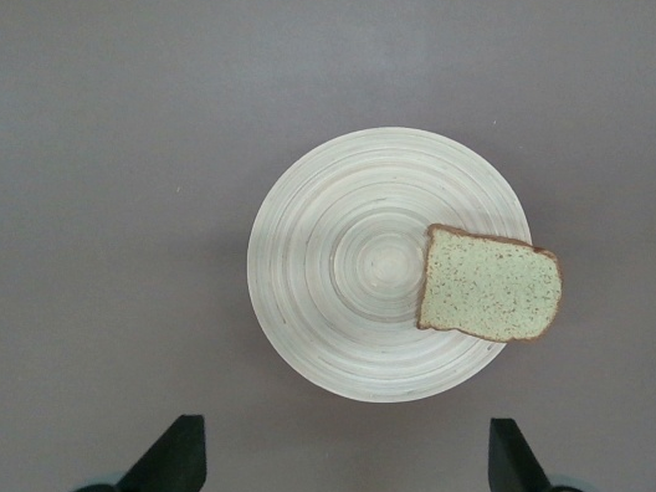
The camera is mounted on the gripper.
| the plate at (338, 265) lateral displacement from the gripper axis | 36 mm to the left |
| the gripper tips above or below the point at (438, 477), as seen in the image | above |
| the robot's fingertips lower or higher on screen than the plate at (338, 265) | lower |
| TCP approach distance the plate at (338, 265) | 366 mm |
